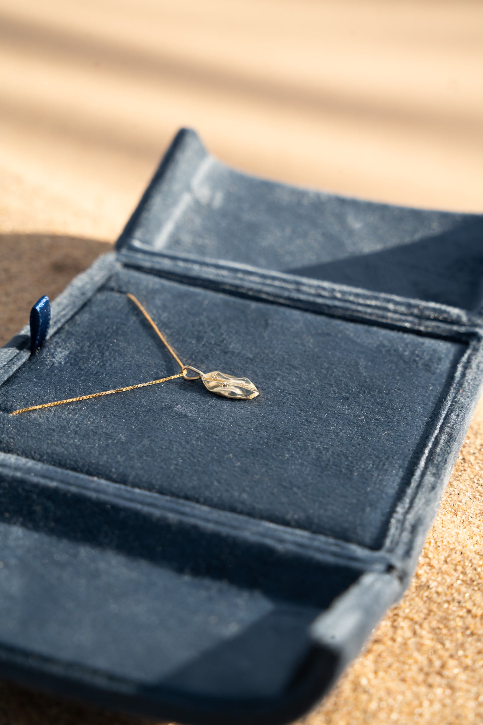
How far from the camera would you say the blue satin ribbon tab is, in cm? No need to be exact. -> 22
